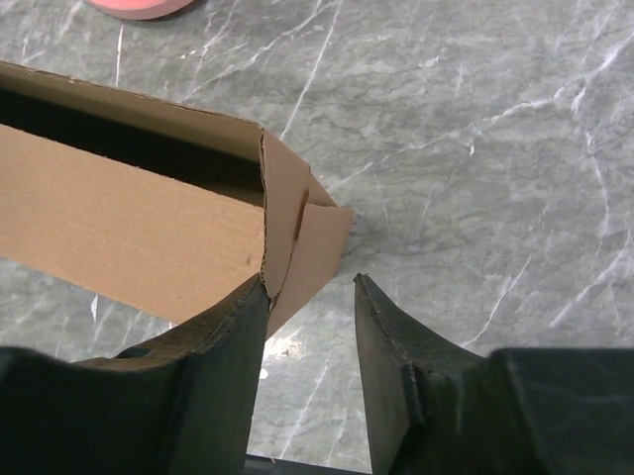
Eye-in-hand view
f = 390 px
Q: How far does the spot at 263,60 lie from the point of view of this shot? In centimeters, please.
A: 35.8
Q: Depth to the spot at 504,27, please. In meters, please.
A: 0.326
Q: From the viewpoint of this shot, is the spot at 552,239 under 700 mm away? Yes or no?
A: yes
